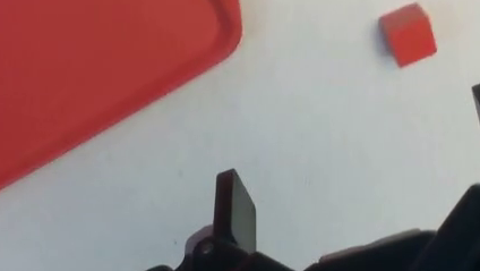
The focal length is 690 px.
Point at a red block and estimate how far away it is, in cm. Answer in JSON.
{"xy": [409, 36], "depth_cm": 48.0}
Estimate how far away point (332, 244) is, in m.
0.612
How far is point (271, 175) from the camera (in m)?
0.564
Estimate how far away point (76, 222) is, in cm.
57.9
